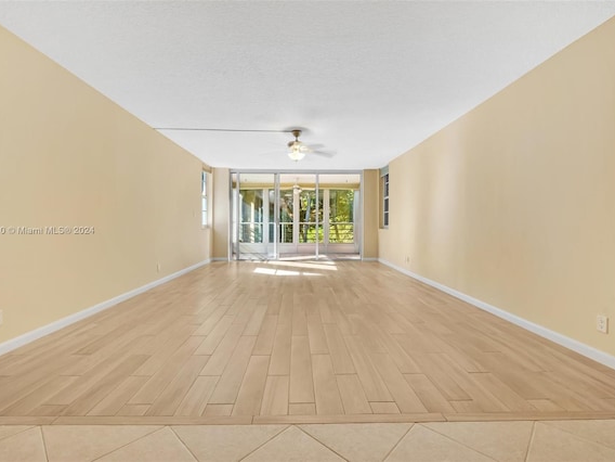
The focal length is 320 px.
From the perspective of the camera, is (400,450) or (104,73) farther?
(104,73)

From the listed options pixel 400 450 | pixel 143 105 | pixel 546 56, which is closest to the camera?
pixel 400 450

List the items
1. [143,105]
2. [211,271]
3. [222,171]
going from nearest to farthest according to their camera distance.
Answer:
[143,105]
[211,271]
[222,171]

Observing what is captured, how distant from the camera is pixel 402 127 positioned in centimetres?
477

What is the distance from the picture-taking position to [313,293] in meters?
4.47

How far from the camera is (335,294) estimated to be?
4429 millimetres

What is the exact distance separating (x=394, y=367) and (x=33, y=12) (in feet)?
11.5

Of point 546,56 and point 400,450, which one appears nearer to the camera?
point 400,450

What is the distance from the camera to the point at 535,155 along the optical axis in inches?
116

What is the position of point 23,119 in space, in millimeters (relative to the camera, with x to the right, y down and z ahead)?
(-2293, -895, 2514)

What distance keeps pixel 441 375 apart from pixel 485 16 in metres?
2.48

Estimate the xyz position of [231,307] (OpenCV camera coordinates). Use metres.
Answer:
(-0.90, 0.90, 3.71)

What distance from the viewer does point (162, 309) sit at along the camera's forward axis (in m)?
3.60

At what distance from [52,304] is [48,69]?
2087mm

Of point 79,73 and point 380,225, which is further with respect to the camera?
point 380,225

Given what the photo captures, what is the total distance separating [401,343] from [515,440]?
1.17 m

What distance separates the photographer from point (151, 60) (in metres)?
2.81

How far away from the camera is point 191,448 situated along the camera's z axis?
1382mm

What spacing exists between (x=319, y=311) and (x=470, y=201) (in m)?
2.37

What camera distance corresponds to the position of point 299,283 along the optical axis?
5.20 meters

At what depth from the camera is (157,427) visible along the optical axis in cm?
151

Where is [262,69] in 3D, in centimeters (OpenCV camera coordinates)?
(-43, -152, 298)

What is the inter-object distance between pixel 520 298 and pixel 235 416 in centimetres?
289
